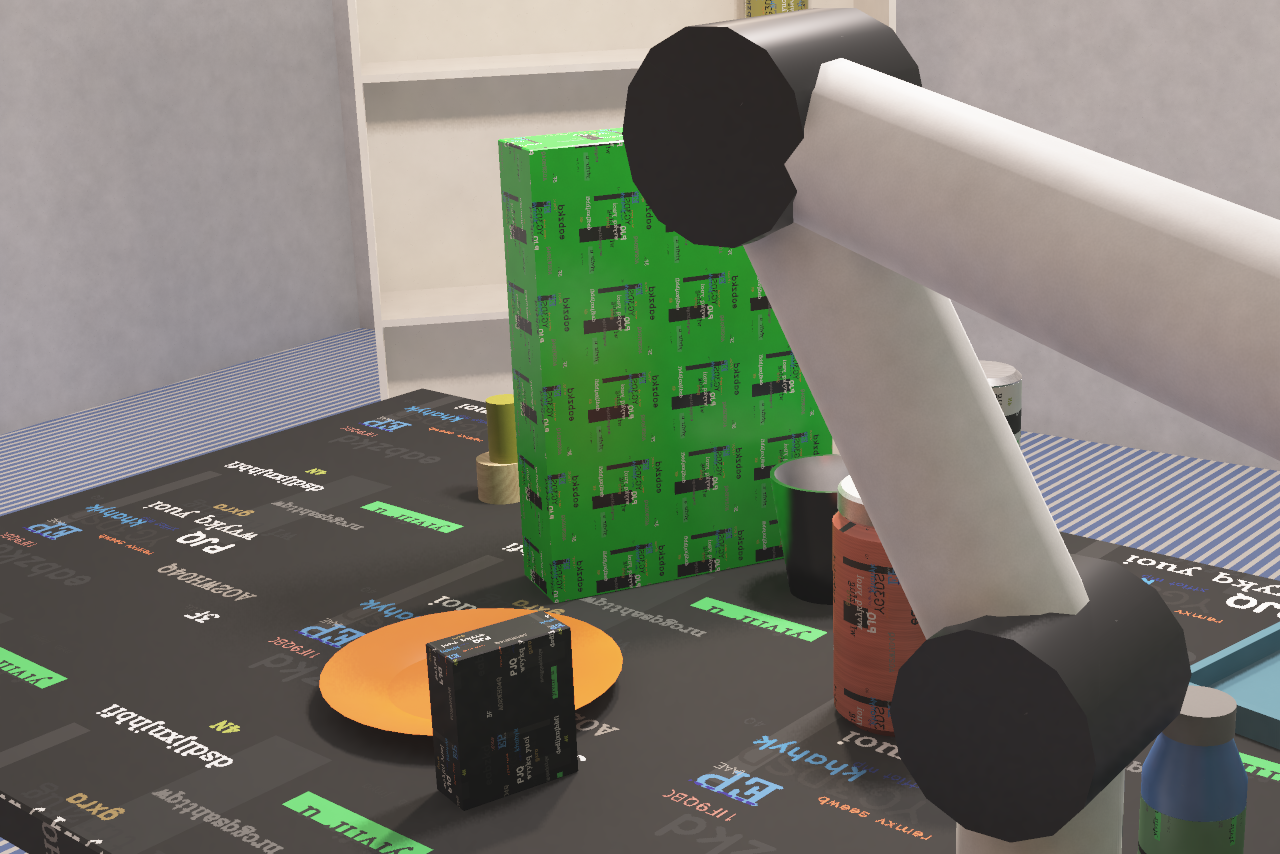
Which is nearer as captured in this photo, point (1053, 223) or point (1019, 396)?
point (1053, 223)

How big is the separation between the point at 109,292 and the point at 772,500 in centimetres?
353.5

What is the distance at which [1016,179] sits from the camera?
0.571m

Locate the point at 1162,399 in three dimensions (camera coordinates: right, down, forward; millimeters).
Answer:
(157, -8, 537)

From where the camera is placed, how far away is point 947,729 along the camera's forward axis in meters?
0.670

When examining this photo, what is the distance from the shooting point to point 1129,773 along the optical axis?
0.909 m

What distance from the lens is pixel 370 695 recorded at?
101.1 cm

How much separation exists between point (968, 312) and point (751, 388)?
2870 mm

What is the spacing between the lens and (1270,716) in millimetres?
927

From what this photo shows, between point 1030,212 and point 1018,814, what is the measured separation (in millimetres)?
233

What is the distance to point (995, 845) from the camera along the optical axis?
0.687 metres

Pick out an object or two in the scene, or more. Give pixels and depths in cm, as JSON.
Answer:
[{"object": "cylinder", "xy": [501, 429], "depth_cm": 133.0}]

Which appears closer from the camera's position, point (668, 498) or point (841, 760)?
point (841, 760)

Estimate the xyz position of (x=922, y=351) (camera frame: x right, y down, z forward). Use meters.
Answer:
(0.105, -0.028, 0.668)

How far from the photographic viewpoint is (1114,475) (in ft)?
11.937

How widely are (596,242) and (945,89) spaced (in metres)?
2.899

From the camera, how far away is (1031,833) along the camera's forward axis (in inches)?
25.94

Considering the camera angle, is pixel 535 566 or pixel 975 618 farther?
pixel 535 566
